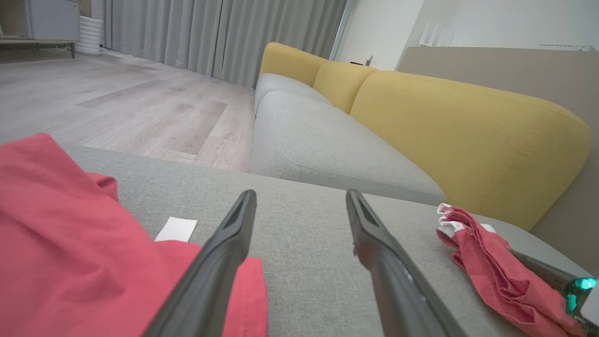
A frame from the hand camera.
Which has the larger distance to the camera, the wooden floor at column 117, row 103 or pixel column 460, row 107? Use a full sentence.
Seen from the camera, of the wooden floor at column 117, row 103 and pixel column 460, row 107 the further one is the wooden floor at column 117, row 103.
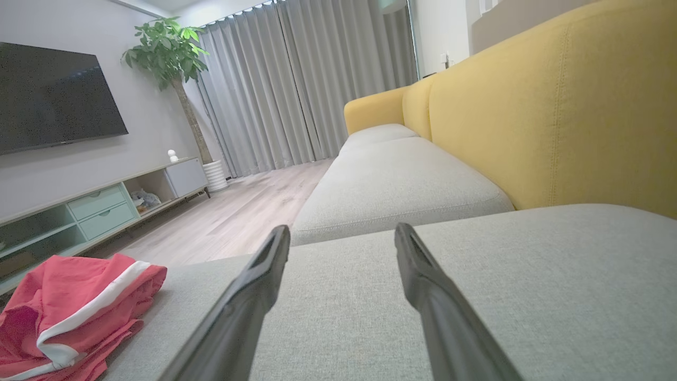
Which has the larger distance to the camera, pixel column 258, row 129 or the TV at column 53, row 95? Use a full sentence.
Seen from the camera, of pixel column 258, row 129 and the TV at column 53, row 95 the further one is pixel column 258, row 129.
